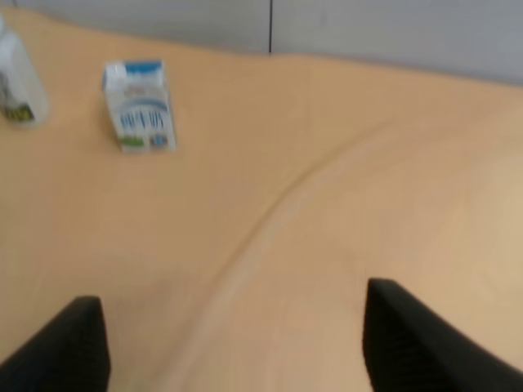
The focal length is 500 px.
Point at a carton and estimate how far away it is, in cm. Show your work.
Location: (140, 107)
Edge pixels: (130, 61), (146, 151)
Apparent size = √((146 − 130)² + (151 − 61)²) = 91 px
True size ≈ 10.3 cm
Distance = focal length × true size ÷ apparent size = 500 × 10.3 ÷ 91 = 56.6 cm
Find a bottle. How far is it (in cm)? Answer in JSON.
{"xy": [15, 82], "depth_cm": 55.5}
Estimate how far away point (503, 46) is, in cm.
65.6
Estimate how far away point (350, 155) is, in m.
0.595
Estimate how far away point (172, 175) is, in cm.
57.2
